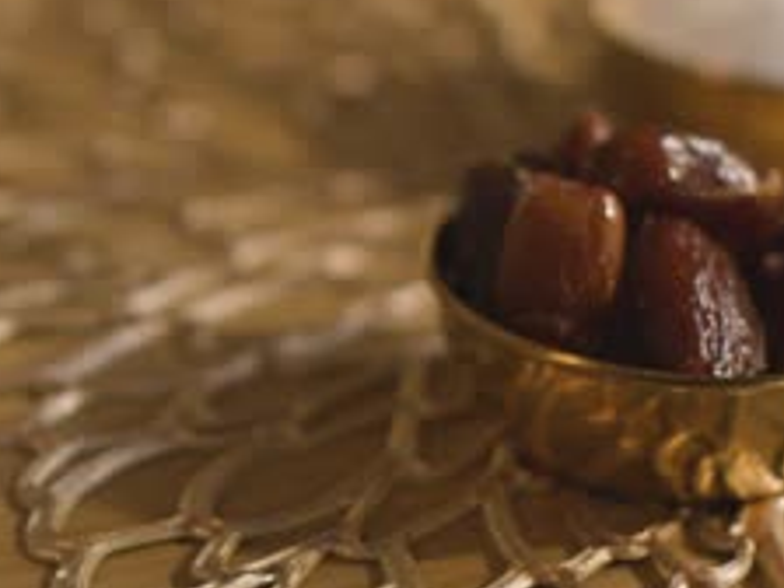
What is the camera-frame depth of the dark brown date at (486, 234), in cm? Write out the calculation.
Opposite edges: (506, 161), (466, 300)
Actual size across the line of sight ≈ 2.6 cm
Apparent size = √((506 - 466)² + (300 - 161)²) = 145 px
Focal length ≈ 3380 px
Depth = focal length × actual size / apparent size = 3380 × 2.6 / 145 = 60.6 cm
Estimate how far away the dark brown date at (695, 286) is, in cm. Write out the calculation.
Opposite edges: (687, 220), (688, 376)
Actual size across the line of sight ≈ 2.7 cm
Apparent size = √((688 - 687)² + (376 - 220)²) = 156 px
Depth = focal length × actual size / apparent size = 3380 × 2.7 / 156 = 58.5 cm
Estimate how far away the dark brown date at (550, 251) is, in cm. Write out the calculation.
Opposite edges: (577, 180), (543, 343)
Actual size across the line of sight ≈ 2.9 cm
Apparent size = √((577 - 543)² + (343 - 180)²) = 167 px
Depth = focal length × actual size / apparent size = 3380 × 2.9 / 167 = 58.7 cm
